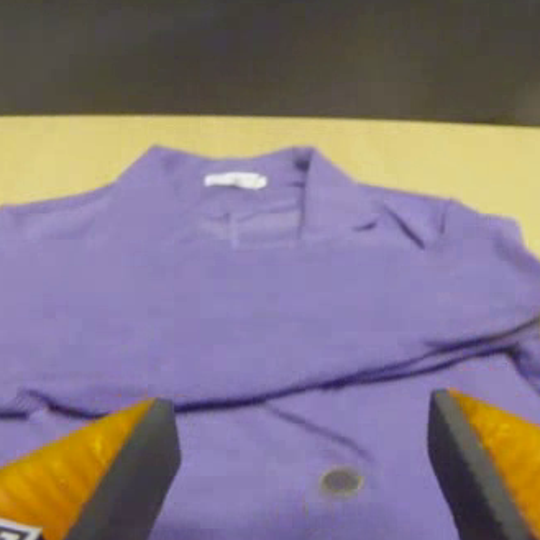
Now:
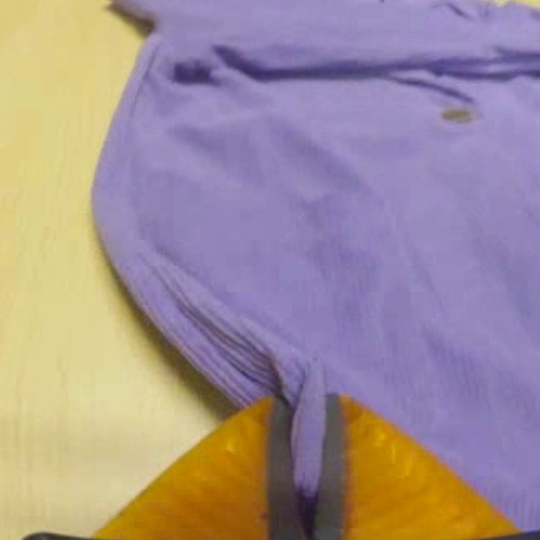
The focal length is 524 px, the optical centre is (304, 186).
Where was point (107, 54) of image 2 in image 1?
out of view
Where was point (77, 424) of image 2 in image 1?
out of view
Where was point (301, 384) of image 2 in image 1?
out of view
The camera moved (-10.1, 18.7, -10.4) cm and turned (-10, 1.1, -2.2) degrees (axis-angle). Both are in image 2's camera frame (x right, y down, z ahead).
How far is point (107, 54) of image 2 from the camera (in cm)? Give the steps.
Match in image 1: out of view, so can't triangulate
Estimated depth ≈ 38.2 cm
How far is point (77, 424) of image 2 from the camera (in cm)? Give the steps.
Match in image 1: out of view, so can't triangulate
Estimated depth ≈ 16.9 cm
